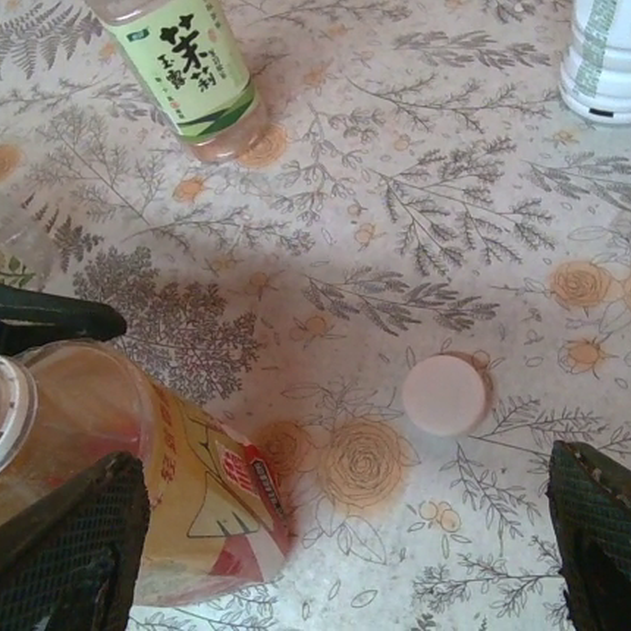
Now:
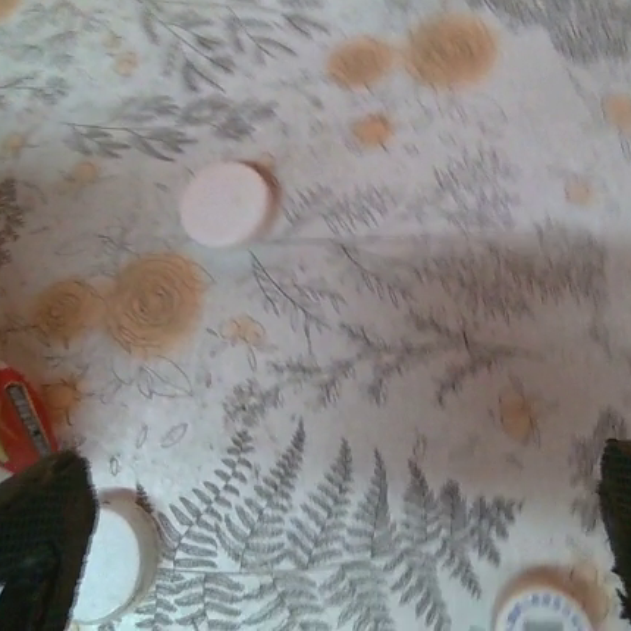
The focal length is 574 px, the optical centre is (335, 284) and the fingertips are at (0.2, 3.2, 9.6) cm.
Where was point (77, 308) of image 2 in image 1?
[293, 451]
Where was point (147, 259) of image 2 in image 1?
[362, 422]
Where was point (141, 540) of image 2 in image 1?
out of view
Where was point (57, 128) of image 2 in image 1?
[298, 278]
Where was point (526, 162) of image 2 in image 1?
out of view
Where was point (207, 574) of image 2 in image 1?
out of view
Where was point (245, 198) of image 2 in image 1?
[464, 395]
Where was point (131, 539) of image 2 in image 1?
out of view
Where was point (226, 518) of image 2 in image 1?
out of view
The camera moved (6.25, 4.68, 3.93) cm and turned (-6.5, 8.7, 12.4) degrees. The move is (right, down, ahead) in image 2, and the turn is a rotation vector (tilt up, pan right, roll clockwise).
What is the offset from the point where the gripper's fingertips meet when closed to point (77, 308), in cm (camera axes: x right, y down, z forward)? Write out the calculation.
In image 1: (293, 451)
Lens distortion: small
With the camera's turn undone = (293, 451) rotated by (6.5, -8.7, -12.4) degrees = (237, 399)
Disparity in x = 237 - 77 = 160 px
Pixels from centre = 237 - 335 = -98 px
Depth = (focal length * move right - pixels from centre * move ahead) / disparity = (574 * 6.25 - (-98) * 3.93) / 160 = (3587.5 - (-385.14)) / 160 = 3972.64 / 160 = 24.8 cm
Right of the camera = (x - centre x) * depth / focal length = (77 - 335) * 24.8 / 574 = -11.1 cm
Down from the camera = (y - centre y) * depth / focal length = (308 - 284) * 24.8 / 574 = 1.0 cm
Offset = (right, down, depth) - fingertips = (-11.1, 1.0, 24.8) - (0.2, 3.2, 9.6) = (-11.3, -2.2, 15.2) cm
Would closing now pinch that exact spot? no
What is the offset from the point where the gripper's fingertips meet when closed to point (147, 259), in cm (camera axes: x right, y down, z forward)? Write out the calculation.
In image 1: (362, 422)
Lens distortion: small
With the camera's turn undone = (362, 422) rotated by (6.5, -8.7, -12.4) degrees = (297, 356)
Disparity in x = 297 - 147 = 150 px
Pixels from centre = 297 - 335 = -38 px
Depth = (focal length * move right - pixels from centre * move ahead) / disparity = (574 * 6.25 - (-38) * 3.93) / 150 = (3587.5 - (-149.34)) / 150 = 3736.84 / 150 = 24.9 cm
Right of the camera = (x - centre x) * depth / focal length = (147 - 335) * 24.9 / 574 = -8.2 cm
Down from the camera = (y - centre y) * depth / focal length = (259 - 284) * 24.9 / 574 = -1.1 cm
Offset = (right, down, depth) - fingertips = (-8.2, -1.1, 24.9) - (0.2, 3.2, 9.6) = (-8.4, -4.3, 15.3) cm
Would closing now pinch that exact spot? no
